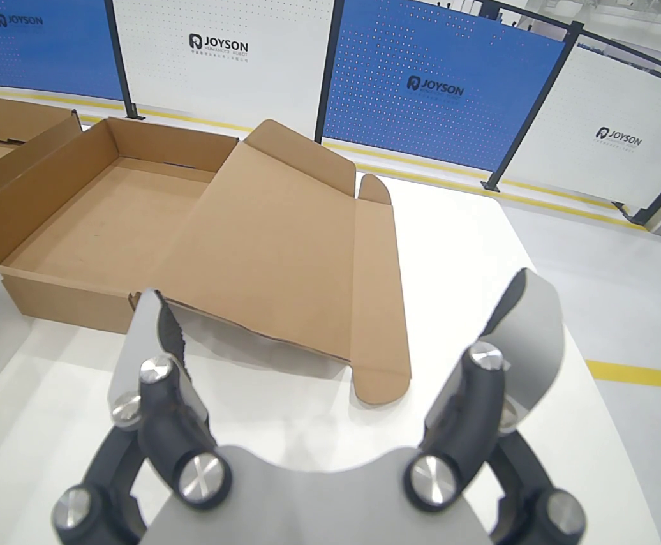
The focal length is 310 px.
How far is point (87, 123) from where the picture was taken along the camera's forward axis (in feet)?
7.030

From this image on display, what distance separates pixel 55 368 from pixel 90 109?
2.957m

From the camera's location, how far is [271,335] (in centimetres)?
27.9

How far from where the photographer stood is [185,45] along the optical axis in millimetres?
1985

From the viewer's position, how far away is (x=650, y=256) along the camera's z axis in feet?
6.984

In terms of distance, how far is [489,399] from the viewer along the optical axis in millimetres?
72

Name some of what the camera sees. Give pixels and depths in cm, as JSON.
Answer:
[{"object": "white table", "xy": [476, 256], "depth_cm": 47.1}]

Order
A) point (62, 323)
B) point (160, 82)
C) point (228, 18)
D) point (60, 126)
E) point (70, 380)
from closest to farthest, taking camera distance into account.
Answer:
point (70, 380) < point (62, 323) < point (60, 126) < point (228, 18) < point (160, 82)

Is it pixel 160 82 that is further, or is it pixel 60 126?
pixel 160 82

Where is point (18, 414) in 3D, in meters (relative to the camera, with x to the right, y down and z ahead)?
(-0.254, 0.116, 0.223)

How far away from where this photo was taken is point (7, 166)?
1.164ft

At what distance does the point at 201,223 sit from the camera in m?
0.323

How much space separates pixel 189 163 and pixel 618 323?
2107mm

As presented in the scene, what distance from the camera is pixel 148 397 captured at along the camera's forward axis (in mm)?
73

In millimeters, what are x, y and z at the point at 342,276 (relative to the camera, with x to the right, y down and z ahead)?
(16, 5, 379)

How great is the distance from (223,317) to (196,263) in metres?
0.064

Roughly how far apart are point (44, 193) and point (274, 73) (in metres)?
2.149

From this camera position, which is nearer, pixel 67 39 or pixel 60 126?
pixel 60 126
